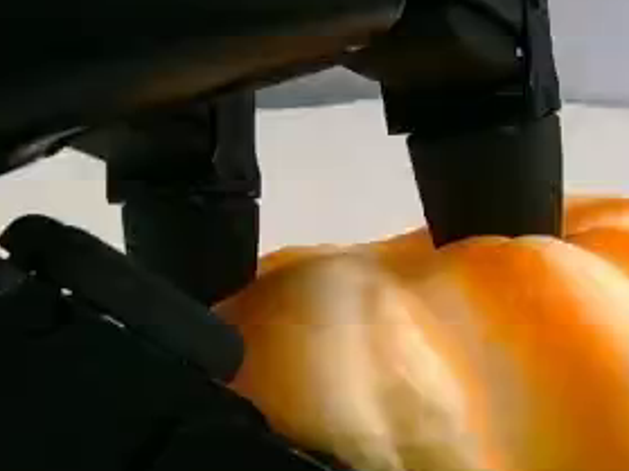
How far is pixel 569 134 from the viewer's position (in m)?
0.491

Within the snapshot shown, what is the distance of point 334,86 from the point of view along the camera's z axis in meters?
0.490

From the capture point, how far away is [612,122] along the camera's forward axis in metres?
0.512

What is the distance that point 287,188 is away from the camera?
41.1 cm
